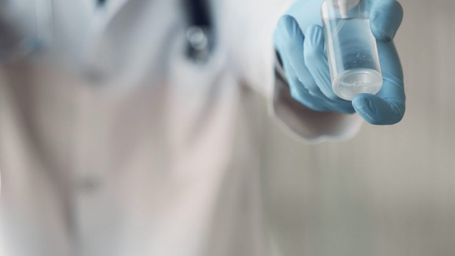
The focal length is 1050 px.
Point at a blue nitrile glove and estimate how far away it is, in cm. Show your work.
Location: (313, 59)
Edge pixels: (279, 20), (405, 99)
Apparent size = sqrt((405 - 279)**2 + (99 - 20)**2) = 149 px
True size ~ 11.6 cm
Distance from the camera = focal length * true size / apparent size = 1050 * 11.6 / 149 = 81.7 cm
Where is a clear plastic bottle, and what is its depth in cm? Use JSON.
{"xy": [349, 33], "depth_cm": 79.2}
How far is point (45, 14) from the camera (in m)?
1.11
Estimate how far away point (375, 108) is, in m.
0.78
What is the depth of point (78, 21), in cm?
112.4
